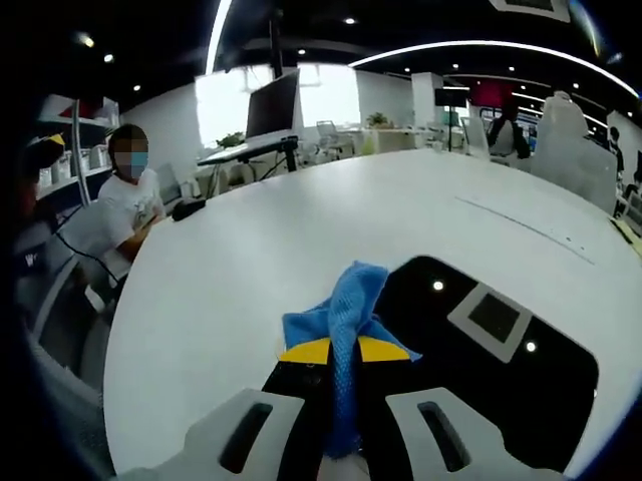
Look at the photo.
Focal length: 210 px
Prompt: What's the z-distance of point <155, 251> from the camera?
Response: Point <155, 251> sits about 287 mm away.

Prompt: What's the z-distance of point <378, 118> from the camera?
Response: Point <378, 118> sits about 3511 mm away.

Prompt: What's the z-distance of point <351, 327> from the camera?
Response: Point <351, 327> sits about 108 mm away.

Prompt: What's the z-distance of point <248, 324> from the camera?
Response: Point <248, 324> sits about 154 mm away.

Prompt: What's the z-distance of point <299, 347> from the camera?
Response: Point <299, 347> sits about 94 mm away.

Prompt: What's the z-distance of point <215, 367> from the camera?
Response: Point <215, 367> sits about 118 mm away.

